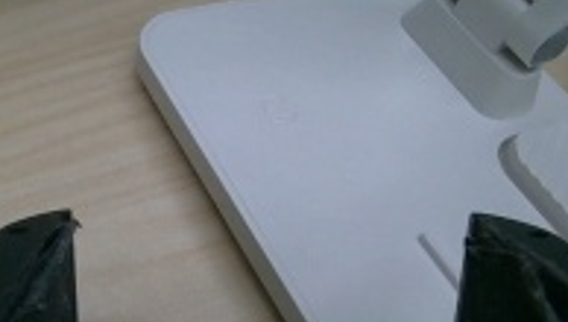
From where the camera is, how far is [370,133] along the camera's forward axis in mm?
178

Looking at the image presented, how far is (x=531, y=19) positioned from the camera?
0.19 m

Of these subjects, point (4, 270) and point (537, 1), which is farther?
point (537, 1)

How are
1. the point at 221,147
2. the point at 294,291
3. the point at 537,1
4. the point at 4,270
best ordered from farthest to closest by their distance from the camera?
the point at 537,1, the point at 221,147, the point at 294,291, the point at 4,270

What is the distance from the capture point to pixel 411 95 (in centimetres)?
19.3

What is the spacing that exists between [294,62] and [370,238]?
6.0 cm

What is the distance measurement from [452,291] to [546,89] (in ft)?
0.30

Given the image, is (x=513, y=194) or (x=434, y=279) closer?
(x=434, y=279)

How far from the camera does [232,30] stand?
189mm

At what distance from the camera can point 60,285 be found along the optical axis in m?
0.08

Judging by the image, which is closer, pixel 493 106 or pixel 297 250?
pixel 297 250

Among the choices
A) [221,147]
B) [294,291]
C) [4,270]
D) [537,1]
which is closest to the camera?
[4,270]

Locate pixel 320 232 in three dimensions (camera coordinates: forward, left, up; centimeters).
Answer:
(15.1, -0.8, -1.7)

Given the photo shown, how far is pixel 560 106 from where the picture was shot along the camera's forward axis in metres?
0.21

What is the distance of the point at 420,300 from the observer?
0.478 ft

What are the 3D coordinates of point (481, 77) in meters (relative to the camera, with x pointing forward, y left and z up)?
(0.198, -0.058, 0.024)

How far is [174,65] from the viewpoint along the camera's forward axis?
0.17m

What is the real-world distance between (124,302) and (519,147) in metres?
0.12

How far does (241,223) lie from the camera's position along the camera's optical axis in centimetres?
14.8

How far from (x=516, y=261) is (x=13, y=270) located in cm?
6.4

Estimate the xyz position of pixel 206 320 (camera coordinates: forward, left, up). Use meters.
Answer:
(0.140, 0.018, -0.036)

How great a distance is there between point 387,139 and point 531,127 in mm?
48

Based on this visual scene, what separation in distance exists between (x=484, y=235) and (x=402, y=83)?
0.11 m
